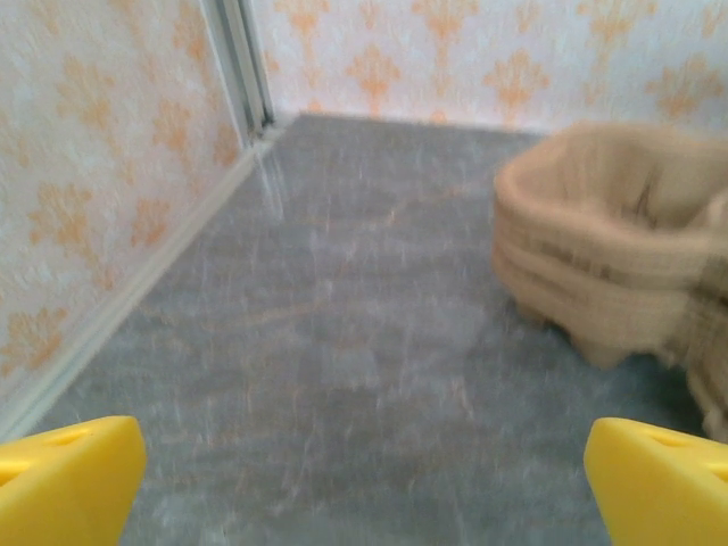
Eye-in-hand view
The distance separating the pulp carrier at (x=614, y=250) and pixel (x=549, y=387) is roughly 95 millimetres.
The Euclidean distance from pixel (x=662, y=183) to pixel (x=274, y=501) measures 248 millimetres.
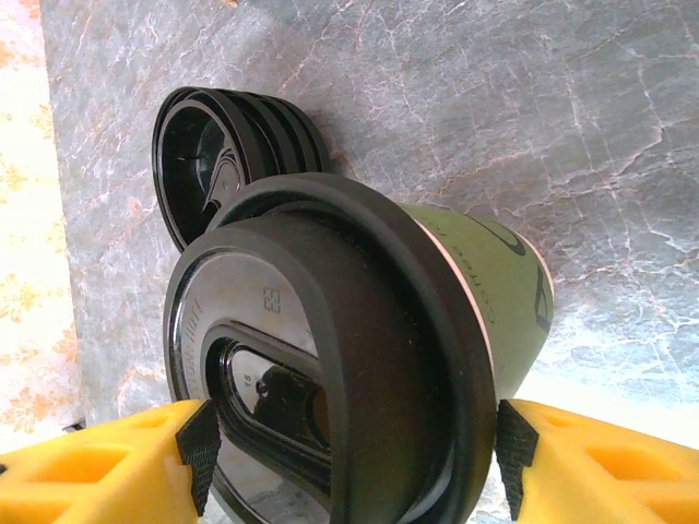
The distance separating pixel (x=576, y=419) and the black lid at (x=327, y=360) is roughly 48 millimetres.
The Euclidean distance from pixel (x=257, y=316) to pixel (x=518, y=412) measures 54 millimetres.
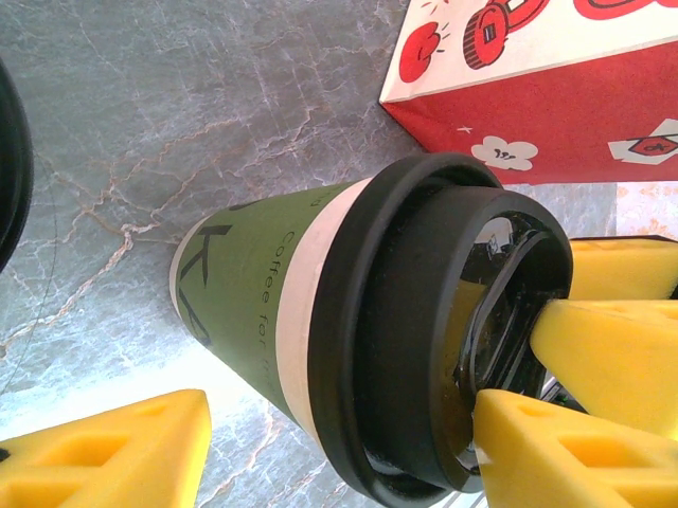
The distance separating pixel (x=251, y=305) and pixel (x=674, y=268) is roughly 144 millimetres.
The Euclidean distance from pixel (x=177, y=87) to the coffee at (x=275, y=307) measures 117 millimetres.
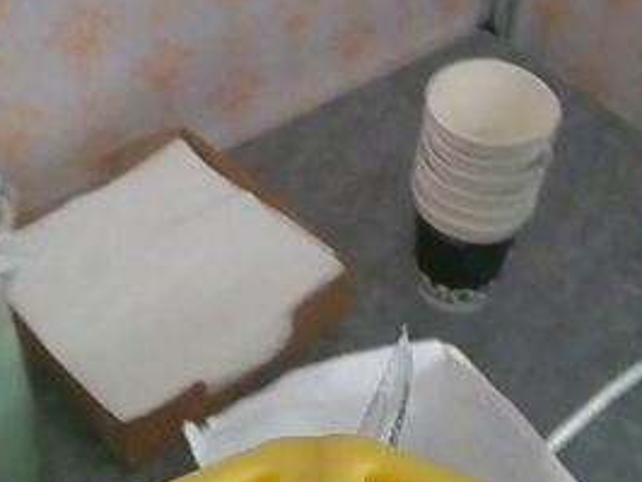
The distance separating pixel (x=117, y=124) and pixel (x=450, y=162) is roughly 316 millimetres.
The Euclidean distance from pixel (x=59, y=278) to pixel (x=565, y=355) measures 384 millimetres.
